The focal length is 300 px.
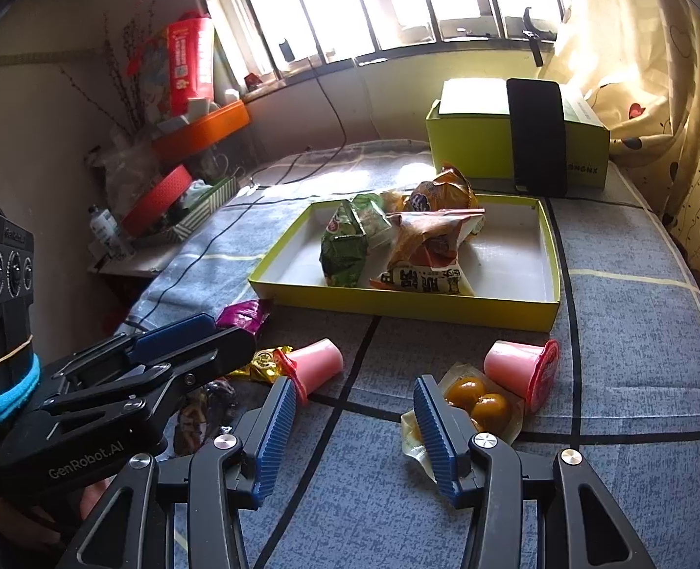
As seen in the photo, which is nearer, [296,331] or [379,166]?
[296,331]

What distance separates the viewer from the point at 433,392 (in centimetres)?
10.2

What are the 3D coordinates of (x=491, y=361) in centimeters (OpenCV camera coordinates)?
(8.9, 4.7, 17.0)

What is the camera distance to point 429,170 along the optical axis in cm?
44.7

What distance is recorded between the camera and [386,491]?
14.8cm

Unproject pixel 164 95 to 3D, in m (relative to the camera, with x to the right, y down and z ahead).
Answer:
(-0.475, -0.498, 0.554)

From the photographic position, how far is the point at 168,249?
1.825 ft

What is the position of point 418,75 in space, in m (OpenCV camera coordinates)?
(0.146, -0.456, 0.527)

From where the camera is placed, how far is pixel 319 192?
1.606ft

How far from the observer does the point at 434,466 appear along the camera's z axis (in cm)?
8.0

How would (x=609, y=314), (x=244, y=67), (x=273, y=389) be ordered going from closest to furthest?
(x=273, y=389)
(x=609, y=314)
(x=244, y=67)

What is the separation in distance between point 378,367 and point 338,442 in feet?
0.21

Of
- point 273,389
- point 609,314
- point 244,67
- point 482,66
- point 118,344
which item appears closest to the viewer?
point 273,389

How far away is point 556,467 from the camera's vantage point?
0.191ft

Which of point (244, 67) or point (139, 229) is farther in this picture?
point (244, 67)

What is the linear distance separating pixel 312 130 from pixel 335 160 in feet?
0.65

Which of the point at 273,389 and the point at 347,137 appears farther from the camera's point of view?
the point at 347,137

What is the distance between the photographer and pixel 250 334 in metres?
0.14

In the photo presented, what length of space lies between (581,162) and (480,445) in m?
0.43

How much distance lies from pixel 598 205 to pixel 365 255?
1.035 feet

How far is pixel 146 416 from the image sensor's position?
2.84 inches

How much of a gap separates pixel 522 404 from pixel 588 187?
358 mm

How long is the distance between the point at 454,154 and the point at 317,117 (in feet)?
1.45
